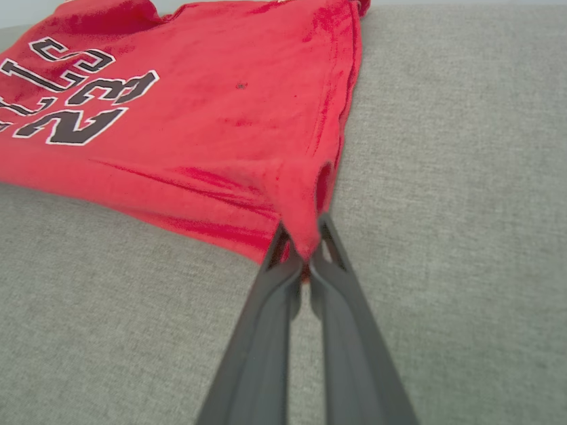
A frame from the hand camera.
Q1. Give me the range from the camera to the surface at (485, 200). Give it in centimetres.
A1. The camera is 15.8 centimetres from the surface at (485, 200).

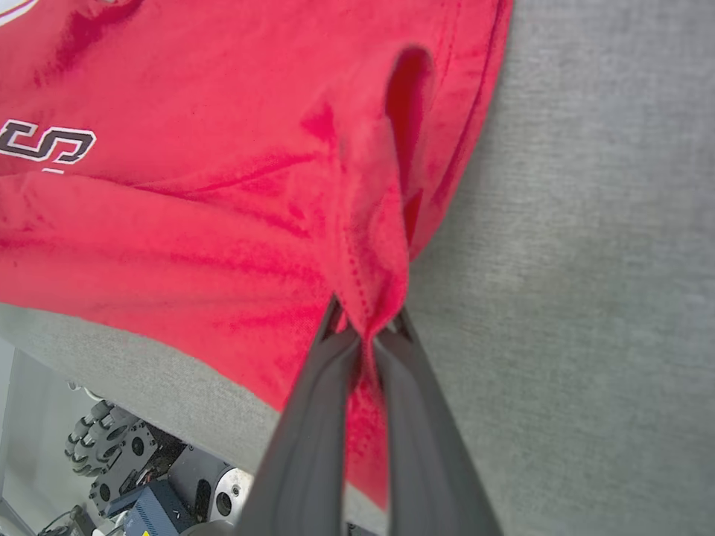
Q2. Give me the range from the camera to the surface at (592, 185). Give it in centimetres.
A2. The camera is 11.3 centimetres from the surface at (592, 185).

